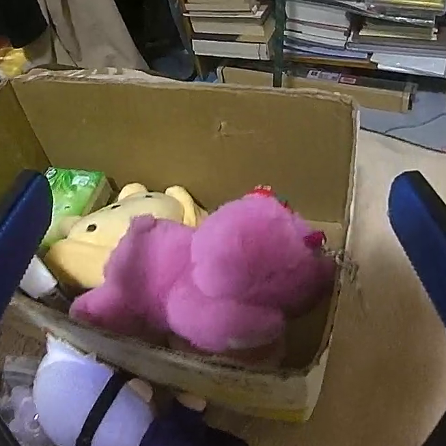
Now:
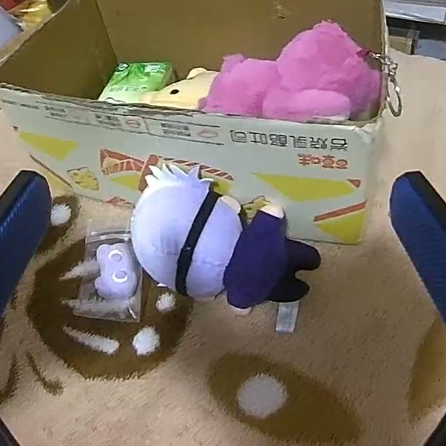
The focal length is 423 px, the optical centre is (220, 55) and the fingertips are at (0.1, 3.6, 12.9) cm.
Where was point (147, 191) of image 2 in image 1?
[46, 359]
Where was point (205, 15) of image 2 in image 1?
[137, 124]
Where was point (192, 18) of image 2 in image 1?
[123, 127]
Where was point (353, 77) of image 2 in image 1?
[293, 286]
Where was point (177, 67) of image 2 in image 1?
[115, 176]
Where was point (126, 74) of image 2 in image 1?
[53, 183]
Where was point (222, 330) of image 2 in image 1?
out of view
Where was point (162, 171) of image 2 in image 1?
[59, 344]
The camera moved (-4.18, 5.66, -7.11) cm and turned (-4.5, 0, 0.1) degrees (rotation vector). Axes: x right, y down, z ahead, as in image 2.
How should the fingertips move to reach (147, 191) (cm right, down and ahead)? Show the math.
Same point in image 1: (46, 359)
Lens distortion: too large to triangulate
Depth ≈ 23.5 cm
Right of the camera ≈ -4.3 cm
Down from the camera ≈ 7.9 cm
Offset = (right, down, depth) − fingertips = (-4.3, 7.9, 23.5) − (0.1, 3.6, 12.9) = (-4.4, 4.3, 10.6) cm
Is that point where the fingertips would close? no
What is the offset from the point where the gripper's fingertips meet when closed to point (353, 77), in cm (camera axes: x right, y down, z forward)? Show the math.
Same point in image 1: (293, 286)
Lens distortion: too large to triangulate
Depth ≈ 20.7 cm
Right of the camera ≈ 6.7 cm
Down from the camera ≈ 1.1 cm
Offset = (right, down, depth) − fingertips = (6.7, 1.1, 20.7) − (0.1, 3.6, 12.9) = (6.6, -2.5, 7.8) cm
Is that point where the fingertips would close? no
